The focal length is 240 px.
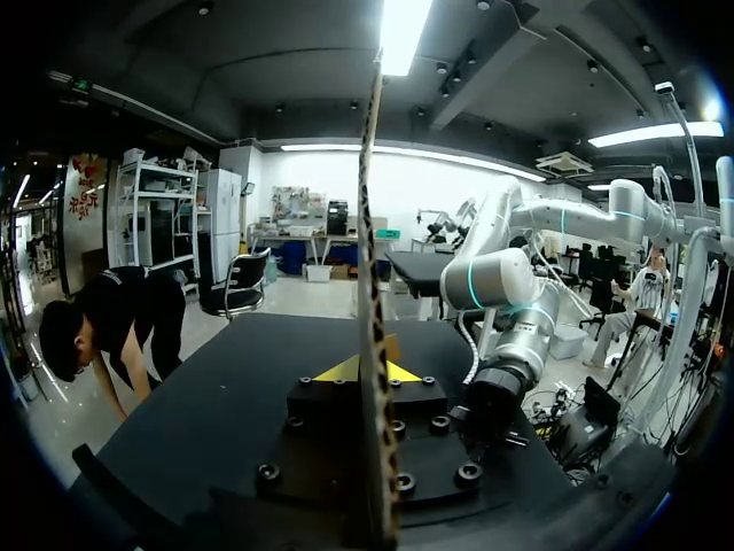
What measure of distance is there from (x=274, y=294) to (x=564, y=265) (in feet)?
19.862

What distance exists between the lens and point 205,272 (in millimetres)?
3329

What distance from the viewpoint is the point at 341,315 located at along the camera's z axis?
274.4cm

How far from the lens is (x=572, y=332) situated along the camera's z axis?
5.555 feet

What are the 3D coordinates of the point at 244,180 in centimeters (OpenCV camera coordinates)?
(-247.5, -176.7, 415.7)

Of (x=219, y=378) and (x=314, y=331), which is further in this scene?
(x=314, y=331)

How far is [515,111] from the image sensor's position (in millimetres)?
3038

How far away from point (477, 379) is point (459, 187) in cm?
506.6

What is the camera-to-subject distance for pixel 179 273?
97.60 inches

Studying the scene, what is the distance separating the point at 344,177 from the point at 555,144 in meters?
4.682

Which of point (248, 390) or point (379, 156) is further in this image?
point (379, 156)

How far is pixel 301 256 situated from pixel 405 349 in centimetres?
403.9

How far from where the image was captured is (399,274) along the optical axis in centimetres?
164.9

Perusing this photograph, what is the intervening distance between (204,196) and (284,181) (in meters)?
1.807

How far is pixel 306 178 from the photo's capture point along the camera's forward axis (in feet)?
15.195

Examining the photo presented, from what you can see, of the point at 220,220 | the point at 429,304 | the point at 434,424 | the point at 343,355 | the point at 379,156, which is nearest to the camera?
the point at 434,424

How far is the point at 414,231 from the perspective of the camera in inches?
183.15

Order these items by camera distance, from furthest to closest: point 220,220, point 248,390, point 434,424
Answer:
point 220,220, point 248,390, point 434,424

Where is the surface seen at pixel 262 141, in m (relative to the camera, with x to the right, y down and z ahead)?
(-2.215, -2.645, 4.174)

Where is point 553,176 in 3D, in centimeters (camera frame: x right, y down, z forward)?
(445.8, -225.4, 428.6)

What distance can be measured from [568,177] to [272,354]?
6.486 metres

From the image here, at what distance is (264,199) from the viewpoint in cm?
462.7

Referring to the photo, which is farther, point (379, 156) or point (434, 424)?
point (379, 156)
